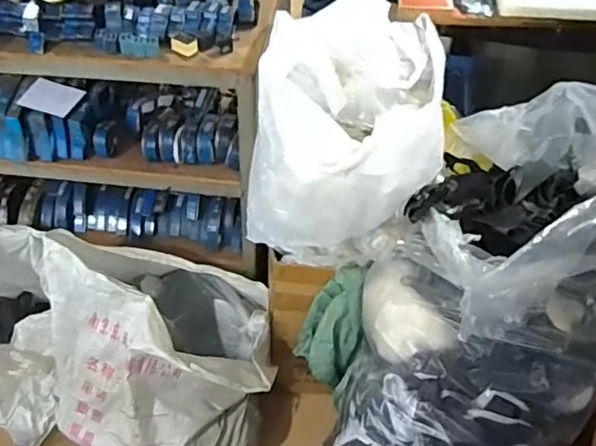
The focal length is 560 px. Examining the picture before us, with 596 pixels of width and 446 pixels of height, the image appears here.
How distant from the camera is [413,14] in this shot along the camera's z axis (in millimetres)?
1330

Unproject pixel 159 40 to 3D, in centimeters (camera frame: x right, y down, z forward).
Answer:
(-28.5, -36.4, 116.0)

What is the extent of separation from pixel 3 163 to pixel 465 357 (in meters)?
1.145

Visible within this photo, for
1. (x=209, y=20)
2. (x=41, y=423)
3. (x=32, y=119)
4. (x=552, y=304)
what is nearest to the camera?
(x=552, y=304)

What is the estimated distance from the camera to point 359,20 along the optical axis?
50.03 inches

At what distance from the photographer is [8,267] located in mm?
1553

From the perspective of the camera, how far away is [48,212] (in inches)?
61.41

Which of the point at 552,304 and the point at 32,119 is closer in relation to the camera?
the point at 552,304

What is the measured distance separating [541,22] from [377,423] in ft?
2.961

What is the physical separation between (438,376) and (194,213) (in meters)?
0.809

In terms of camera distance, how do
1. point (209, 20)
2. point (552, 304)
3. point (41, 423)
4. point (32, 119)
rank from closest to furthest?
point (552, 304), point (209, 20), point (32, 119), point (41, 423)

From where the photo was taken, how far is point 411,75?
1238mm

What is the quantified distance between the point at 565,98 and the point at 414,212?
1.063ft

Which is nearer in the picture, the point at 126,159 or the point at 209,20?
the point at 209,20

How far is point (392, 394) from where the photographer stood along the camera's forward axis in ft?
3.580

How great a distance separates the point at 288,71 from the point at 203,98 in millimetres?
482

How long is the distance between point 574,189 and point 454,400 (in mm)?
441

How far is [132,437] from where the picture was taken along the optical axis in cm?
132.6

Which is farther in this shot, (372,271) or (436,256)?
(372,271)

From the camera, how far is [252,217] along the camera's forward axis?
1269mm

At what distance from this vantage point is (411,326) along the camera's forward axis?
1091 mm

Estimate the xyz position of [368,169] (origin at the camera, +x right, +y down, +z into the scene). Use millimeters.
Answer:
(130, -96, 1099)

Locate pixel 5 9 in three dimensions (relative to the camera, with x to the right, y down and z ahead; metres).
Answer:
(-0.624, -0.449, 1.195)
